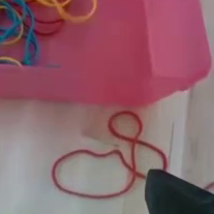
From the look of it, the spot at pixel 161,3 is 0.328 m from the camera.
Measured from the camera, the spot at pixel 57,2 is 0.304 m away.
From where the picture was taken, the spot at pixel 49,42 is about 0.297 m away.
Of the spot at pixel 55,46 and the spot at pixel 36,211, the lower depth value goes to the spot at pixel 36,211.
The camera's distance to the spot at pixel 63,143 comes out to 0.269 m.
